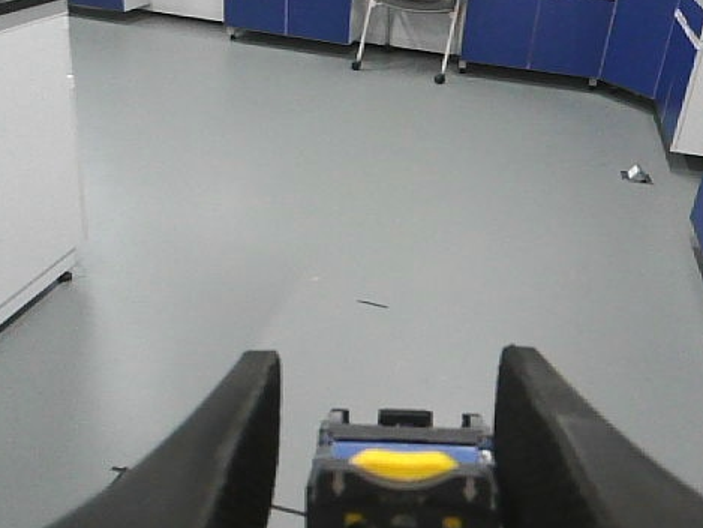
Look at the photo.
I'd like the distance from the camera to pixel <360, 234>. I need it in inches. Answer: 95in
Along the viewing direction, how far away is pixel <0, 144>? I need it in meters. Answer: 1.67m
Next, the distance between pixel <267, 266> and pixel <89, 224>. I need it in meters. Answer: 0.61m
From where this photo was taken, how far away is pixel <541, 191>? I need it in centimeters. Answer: 283cm
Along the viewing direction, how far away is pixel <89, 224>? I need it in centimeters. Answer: 236cm
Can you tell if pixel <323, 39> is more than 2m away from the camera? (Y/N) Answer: Y
